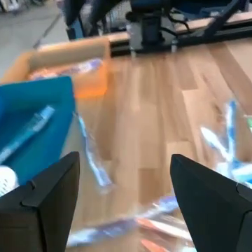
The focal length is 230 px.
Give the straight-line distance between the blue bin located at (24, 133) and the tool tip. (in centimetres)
~37.1 cm

